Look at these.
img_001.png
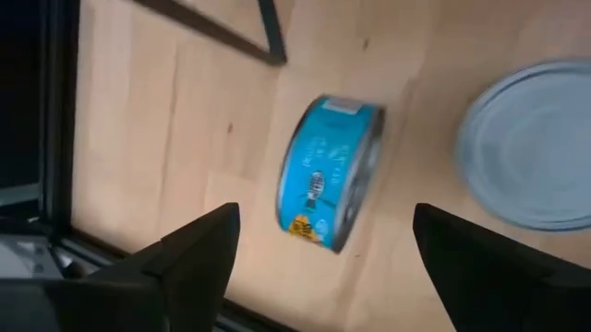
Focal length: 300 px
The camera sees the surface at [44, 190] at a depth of 301mm.
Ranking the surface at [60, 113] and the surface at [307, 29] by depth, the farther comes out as the surface at [60, 113].
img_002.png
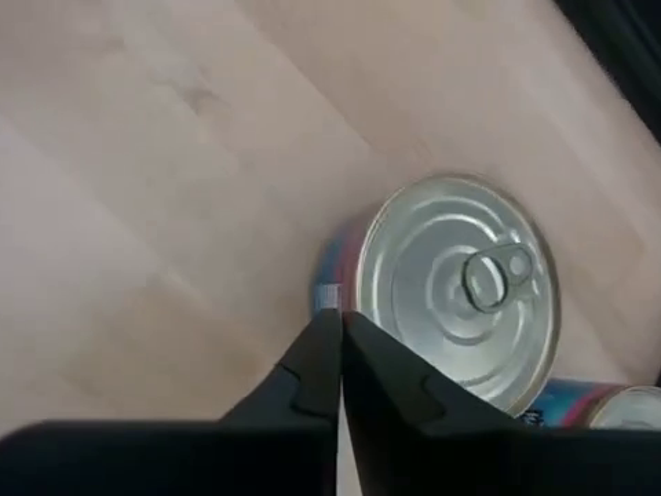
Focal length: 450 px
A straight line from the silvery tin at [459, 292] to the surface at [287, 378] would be 111mm long.
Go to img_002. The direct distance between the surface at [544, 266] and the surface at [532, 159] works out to 74mm.
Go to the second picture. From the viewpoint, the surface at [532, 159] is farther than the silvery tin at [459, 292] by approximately 70mm.
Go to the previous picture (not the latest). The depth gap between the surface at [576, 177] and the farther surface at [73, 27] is 119mm.
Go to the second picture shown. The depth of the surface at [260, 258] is 164mm.
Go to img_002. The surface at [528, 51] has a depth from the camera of 246mm.
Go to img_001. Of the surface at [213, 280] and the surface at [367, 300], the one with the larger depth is the surface at [367, 300].
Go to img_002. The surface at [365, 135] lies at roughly 192mm from the camera.
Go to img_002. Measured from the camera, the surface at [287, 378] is 70mm away.
